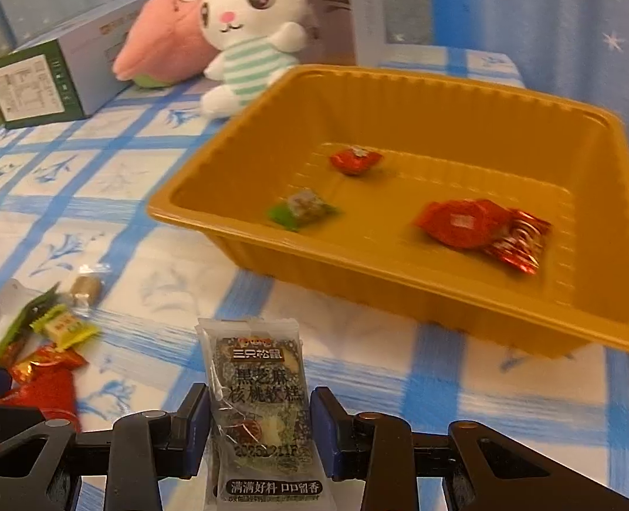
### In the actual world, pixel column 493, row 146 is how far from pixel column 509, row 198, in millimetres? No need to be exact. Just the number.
44

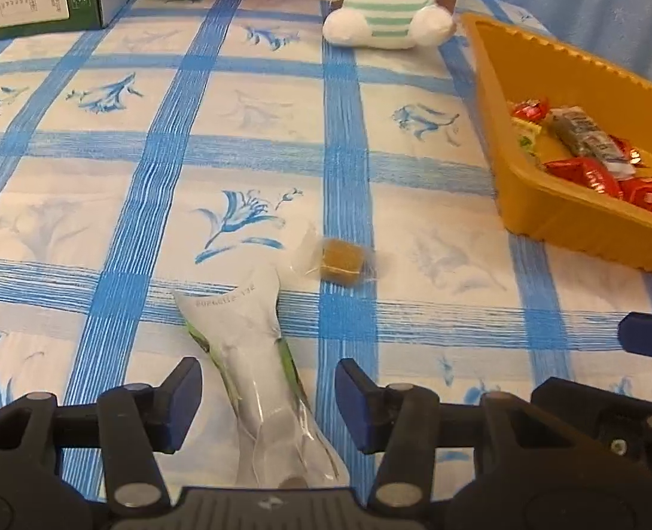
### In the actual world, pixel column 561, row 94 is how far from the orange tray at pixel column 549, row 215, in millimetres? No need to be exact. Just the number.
184

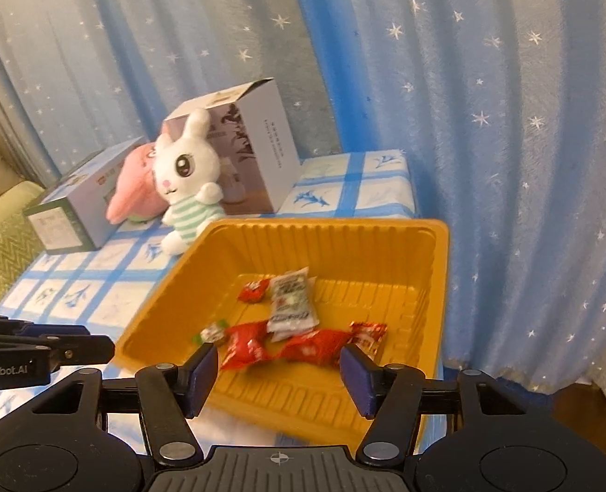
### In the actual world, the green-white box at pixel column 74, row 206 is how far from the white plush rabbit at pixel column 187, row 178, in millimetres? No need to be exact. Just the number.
293

